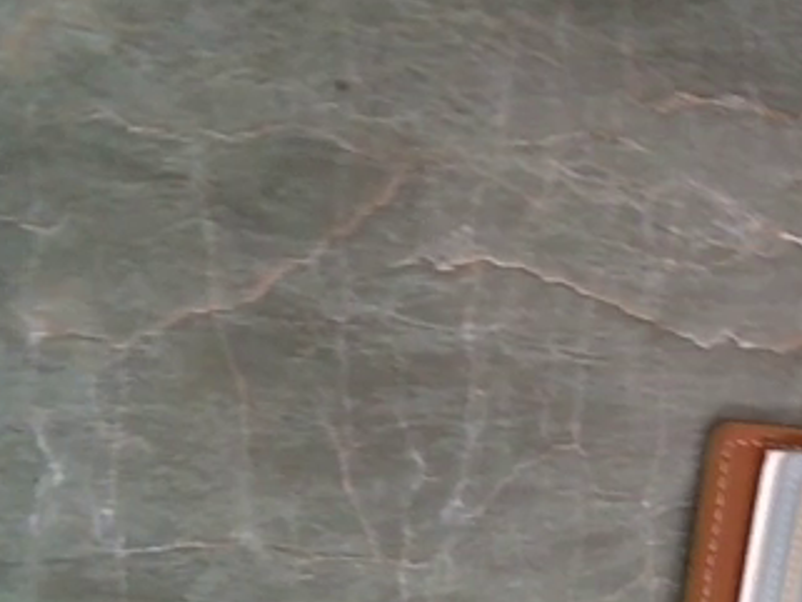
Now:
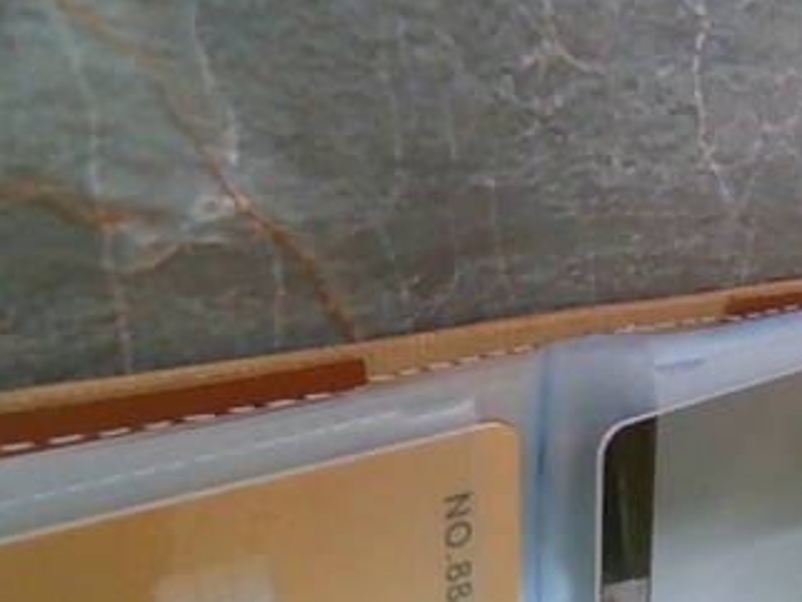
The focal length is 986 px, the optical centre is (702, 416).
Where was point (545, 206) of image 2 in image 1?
out of view
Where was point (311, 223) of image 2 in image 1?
out of view
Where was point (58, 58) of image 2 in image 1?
out of view
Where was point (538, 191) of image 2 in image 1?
out of view
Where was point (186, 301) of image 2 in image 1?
out of view
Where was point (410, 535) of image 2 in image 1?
out of view
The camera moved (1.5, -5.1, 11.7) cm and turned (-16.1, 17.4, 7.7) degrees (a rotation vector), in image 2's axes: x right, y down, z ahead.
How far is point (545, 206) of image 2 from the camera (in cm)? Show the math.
Same point in image 1: out of view, so can't triangulate
Depth by eye ≈ 9.5 cm
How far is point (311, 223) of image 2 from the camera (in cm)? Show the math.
Same point in image 1: out of view, so can't triangulate
Depth by eye ≈ 8.1 cm
